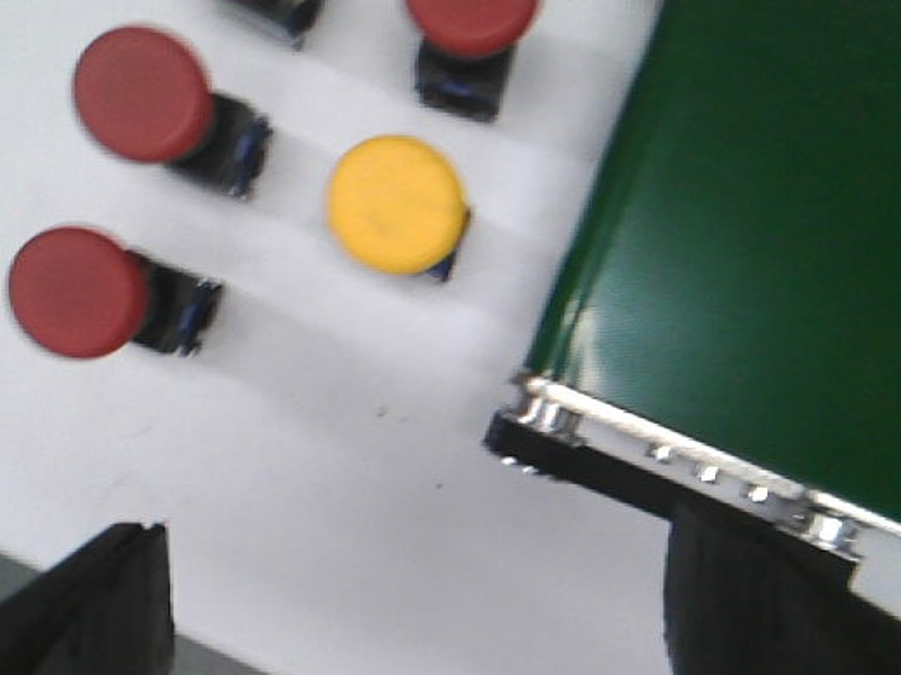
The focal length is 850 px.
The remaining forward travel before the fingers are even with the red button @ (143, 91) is 0.149m.
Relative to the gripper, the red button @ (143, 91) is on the left.
